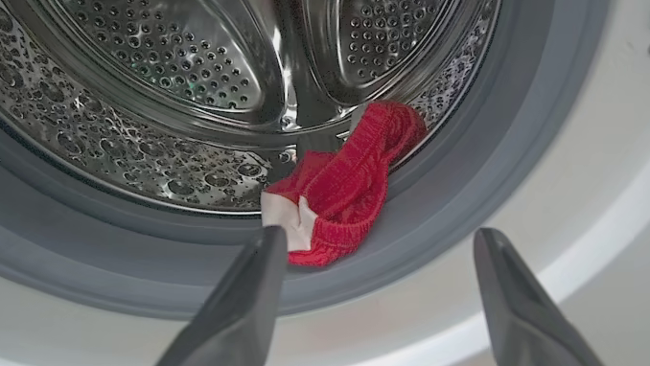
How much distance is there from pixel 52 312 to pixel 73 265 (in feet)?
0.122

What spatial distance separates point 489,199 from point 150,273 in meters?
0.197

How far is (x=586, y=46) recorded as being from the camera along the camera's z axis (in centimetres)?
20.1

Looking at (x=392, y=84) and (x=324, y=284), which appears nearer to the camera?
(x=324, y=284)

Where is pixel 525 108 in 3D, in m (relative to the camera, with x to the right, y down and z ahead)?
(0.098, -0.036, 0.219)

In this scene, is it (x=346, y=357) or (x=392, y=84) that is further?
(x=392, y=84)

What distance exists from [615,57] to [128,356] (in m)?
0.316

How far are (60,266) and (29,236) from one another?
2.5 centimetres

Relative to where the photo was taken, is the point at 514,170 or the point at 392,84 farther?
the point at 392,84

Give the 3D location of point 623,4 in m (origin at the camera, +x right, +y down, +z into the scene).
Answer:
(0.129, -0.078, 0.188)

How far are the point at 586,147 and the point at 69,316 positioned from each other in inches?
11.88

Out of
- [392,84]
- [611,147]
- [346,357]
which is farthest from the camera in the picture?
[392,84]

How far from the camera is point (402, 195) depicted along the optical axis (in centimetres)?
26.1

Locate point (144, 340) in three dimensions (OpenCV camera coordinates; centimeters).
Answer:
(-10.8, 9.6, 29.7)

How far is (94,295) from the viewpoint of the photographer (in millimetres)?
283

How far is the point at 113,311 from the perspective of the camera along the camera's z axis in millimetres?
293

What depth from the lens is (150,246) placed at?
0.278 metres

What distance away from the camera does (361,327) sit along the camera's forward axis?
29.6cm

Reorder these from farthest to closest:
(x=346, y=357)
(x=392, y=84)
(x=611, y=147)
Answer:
(x=392, y=84) > (x=346, y=357) > (x=611, y=147)

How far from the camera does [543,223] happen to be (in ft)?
0.821

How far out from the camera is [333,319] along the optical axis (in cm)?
29.3

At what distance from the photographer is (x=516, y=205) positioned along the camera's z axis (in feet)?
0.814

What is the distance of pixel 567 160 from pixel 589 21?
0.232 feet
